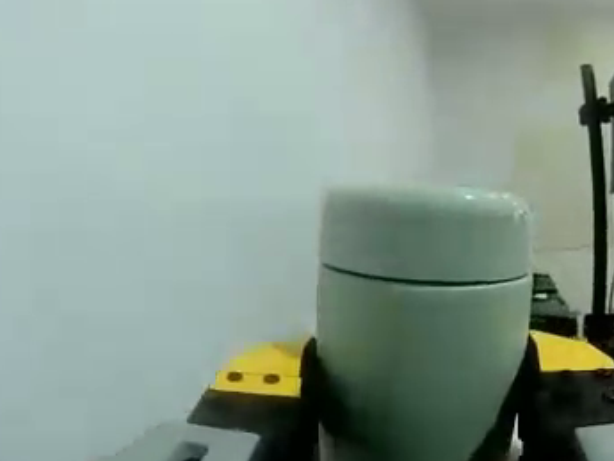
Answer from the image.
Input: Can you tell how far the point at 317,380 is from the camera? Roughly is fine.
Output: About 10 cm
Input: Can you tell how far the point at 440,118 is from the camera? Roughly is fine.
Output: About 229 cm
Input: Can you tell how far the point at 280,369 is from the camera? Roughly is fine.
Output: About 9 cm
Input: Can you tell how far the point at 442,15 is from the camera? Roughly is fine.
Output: About 204 cm
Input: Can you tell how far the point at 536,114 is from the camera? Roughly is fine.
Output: About 197 cm
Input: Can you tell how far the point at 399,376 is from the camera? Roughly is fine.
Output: About 8 cm
